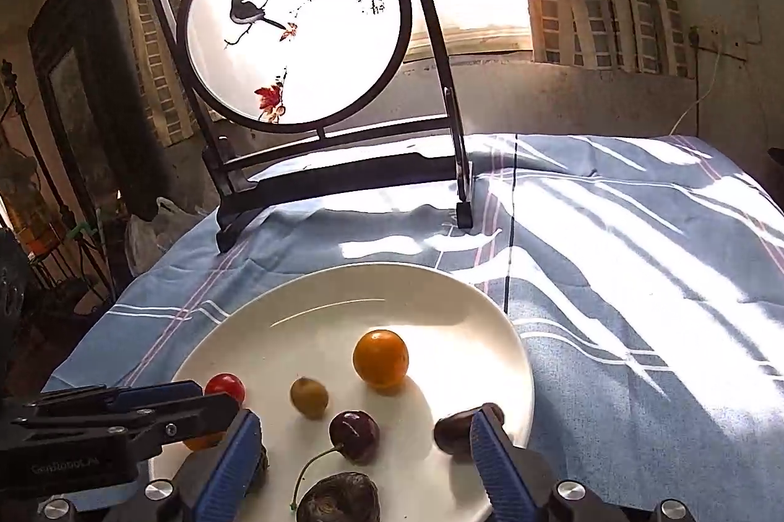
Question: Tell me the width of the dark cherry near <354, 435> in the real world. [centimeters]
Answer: ~3.1 centimeters

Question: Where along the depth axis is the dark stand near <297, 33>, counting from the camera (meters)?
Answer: ~0.363 meters

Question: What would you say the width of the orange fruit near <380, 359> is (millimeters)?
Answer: ~37 millimeters

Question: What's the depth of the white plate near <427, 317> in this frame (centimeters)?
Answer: ~28.6 centimeters

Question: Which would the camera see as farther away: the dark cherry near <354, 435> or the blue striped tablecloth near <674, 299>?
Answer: The blue striped tablecloth

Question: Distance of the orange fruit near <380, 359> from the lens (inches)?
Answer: ~9.3 inches

